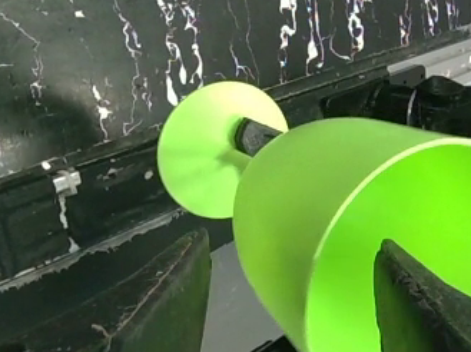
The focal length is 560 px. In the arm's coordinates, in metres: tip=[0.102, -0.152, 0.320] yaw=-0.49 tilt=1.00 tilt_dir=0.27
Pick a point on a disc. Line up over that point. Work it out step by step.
Disc: at (199, 162)
Going straight down, the gripper lands at: (289, 245)
Error right in the image ~ 0.074 m (measured in the arm's xy plane; from this camera angle, the point appears left of the landing spot)
Error up in the image ~ -0.011 m (measured in the arm's xy plane; from this camera angle, the point appears above the landing spot)
Image right, in the arm's axes = (cos(yaw), sin(yaw)) = (cos(-0.49), sin(-0.49)) = (0.882, -0.471)
Image up, in the arm's axes = (-sin(yaw), cos(yaw)) = (0.471, 0.882)
Move = error right * image right + error up * image up = 0.074 * (0.882, -0.471) + (-0.011) * (0.471, 0.882) = (0.060, -0.045) m
New position = tip + move = (0.102, -0.152) + (0.060, -0.045) = (0.162, -0.197) m
Distance to move = sqrt(0.060**2 + (-0.045)**2) = 0.075 m
Lined up before the move (within 0.02 m)? 0.075 >= 0.02, so no
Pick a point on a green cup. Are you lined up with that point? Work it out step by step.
Green cup: at (340, 185)
Going straight down, the gripper lands at: (289, 245)
Error right in the image ~ 0.010 m
Error up in the image ~ 0.017 m
Image right, in the arm's axes = (cos(yaw), sin(yaw)) = (cos(-0.49), sin(-0.49)) = (0.882, -0.471)
Image up, in the arm's axes = (-sin(yaw), cos(yaw)) = (0.471, 0.882)
Move = error right * image right + error up * image up = 0.010 * (0.882, -0.471) + 0.017 * (0.471, 0.882) = (0.017, 0.010) m
New position = tip + move = (0.102, -0.152) + (0.017, 0.010) = (0.119, -0.142) m
Distance to move = sqrt(0.017**2 + 0.010**2) = 0.01972 m
Lined up (within 0.02 m)? 0.01972 < 0.02, so yes
